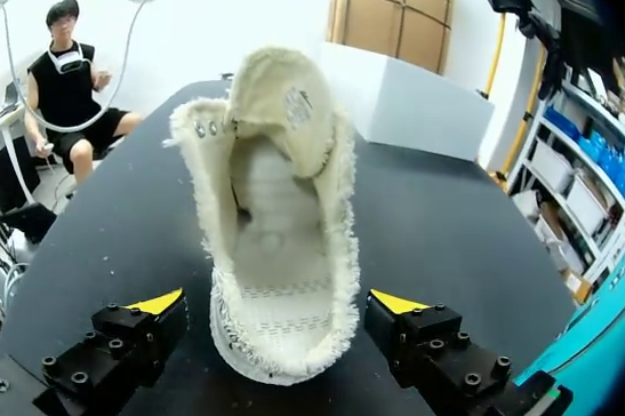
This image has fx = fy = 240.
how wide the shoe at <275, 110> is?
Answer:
roughly 2.8 inches
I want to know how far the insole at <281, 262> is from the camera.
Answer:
roughly 6.2 inches
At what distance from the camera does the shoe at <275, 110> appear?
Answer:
roughly 6.2 inches
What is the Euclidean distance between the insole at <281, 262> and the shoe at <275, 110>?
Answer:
roughly 4.1 inches
